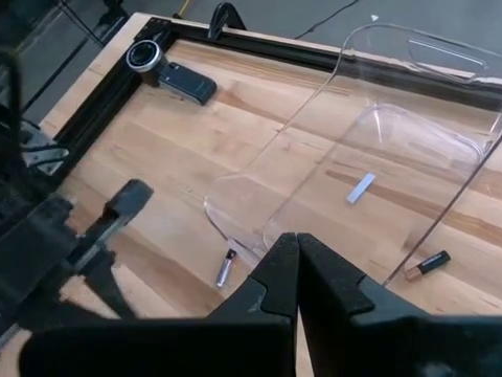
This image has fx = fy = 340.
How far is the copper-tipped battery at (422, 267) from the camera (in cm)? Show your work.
Physical size ≈ 4.4 cm
Edge pixels: (406, 277), (448, 254)
Size in pixels = √((448 - 406)² + (277 - 254)²) = 48 px
Distance = focal length · physical size / size in pixels = 340 · 4.4 / 48 = 31.2 cm
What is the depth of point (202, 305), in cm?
38.2
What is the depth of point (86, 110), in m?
0.614
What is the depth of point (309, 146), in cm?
42.9
